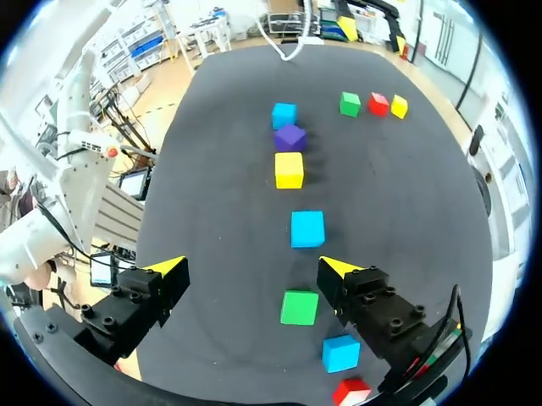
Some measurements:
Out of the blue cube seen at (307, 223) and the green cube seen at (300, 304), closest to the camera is the green cube.
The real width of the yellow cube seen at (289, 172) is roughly 3.0 centimetres.
